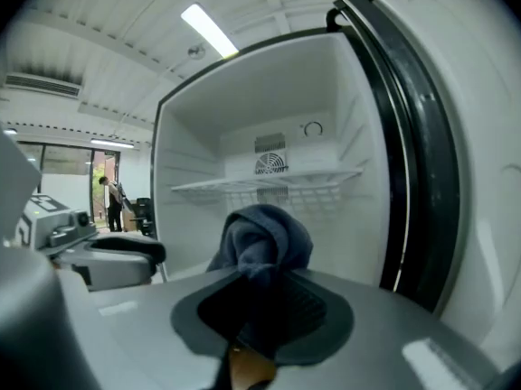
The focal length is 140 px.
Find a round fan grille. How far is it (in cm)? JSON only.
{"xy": [269, 162], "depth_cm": 35.0}
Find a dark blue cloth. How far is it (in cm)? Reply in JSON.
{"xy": [264, 240], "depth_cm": 9.9}
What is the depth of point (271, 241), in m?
0.099
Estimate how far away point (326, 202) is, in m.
0.310
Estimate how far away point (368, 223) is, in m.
0.132
